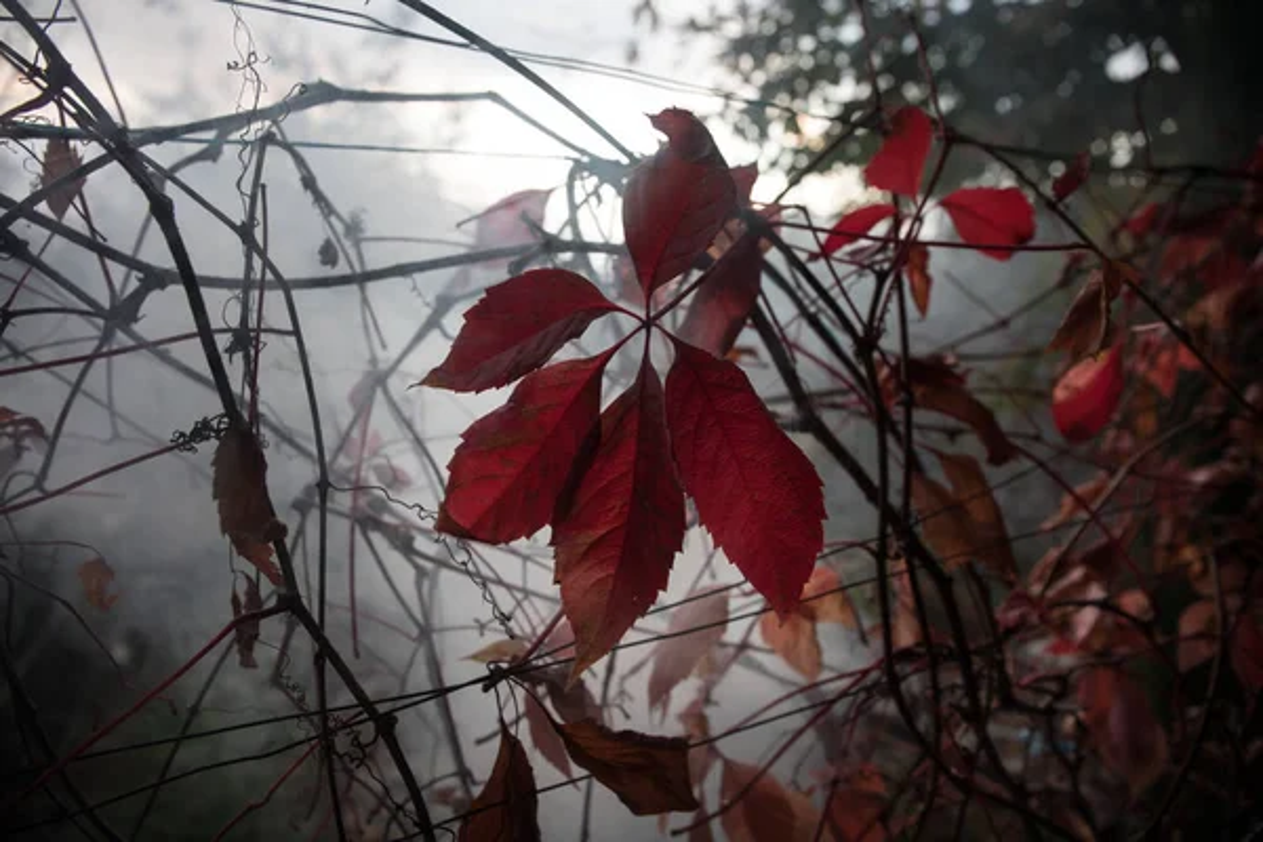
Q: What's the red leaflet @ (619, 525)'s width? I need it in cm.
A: 3.5
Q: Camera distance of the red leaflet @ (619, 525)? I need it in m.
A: 0.261
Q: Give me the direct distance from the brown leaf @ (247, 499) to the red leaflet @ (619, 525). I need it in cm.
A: 12.0
